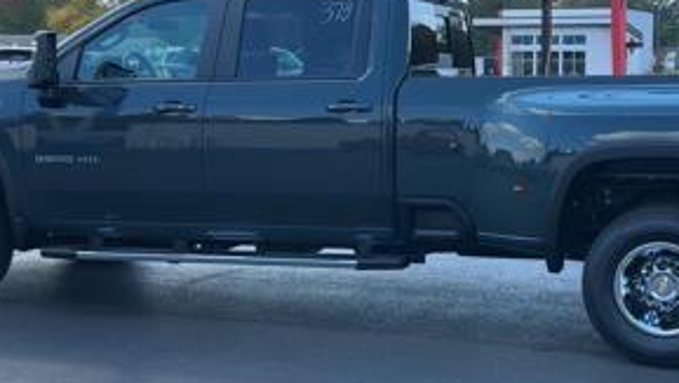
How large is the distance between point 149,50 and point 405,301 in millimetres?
2350

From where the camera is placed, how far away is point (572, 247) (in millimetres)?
6555

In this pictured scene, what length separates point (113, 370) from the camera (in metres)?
6.12

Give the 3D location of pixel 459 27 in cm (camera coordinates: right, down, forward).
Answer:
(81, -111, 771)

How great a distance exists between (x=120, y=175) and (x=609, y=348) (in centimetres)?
306

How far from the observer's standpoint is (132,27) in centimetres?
714

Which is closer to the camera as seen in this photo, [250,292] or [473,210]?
[473,210]

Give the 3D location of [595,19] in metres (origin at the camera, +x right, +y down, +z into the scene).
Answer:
(9.05, -6.05, 40.05)

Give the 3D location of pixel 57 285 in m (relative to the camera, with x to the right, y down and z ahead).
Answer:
(-1.99, 0.66, 8.33)

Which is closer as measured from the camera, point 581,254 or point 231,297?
point 581,254

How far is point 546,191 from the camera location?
20.1ft

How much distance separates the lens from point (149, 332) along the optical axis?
692cm

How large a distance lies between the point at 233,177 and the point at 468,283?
7.56 feet

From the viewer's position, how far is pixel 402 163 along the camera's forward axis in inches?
254

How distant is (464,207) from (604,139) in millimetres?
904

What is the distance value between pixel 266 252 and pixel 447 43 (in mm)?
1803

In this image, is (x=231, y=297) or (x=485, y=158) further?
(x=231, y=297)

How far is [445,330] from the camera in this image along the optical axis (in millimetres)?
6934

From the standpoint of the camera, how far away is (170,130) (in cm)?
691

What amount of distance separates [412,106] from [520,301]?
6.32ft

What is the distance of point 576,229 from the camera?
21.6ft
